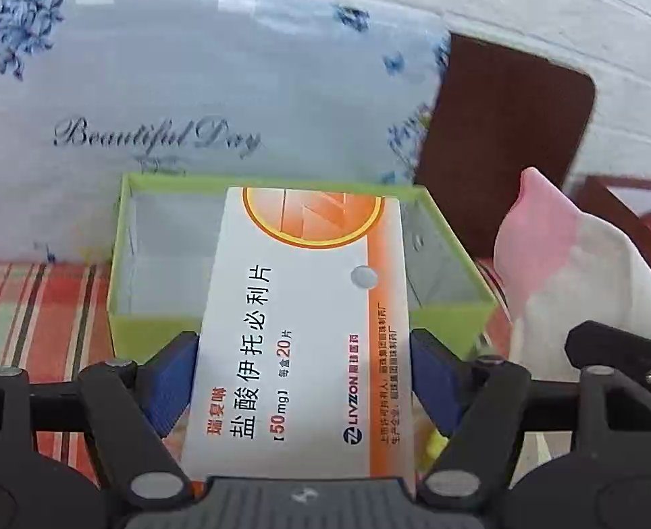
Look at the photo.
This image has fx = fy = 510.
Camera-to-green box at (149, 254) range (cm)? -> 43.5cm
In this photo, does point (278, 67) lie less than 60cm from the point the shot was taken from? Answer yes or no. -> Yes
distance camera point (205, 429)
I need it in cm. -> 12.6cm
Checking: how far is point (292, 439) from my camera right now (cm)? -> 12.7cm
Estimate the distance from the camera to point (227, 393). I need it in cm. -> 13.2cm
How far would I have to move to get from the green box at (149, 254) to point (9, 359) in a straight line (cm)? -> 16.1cm
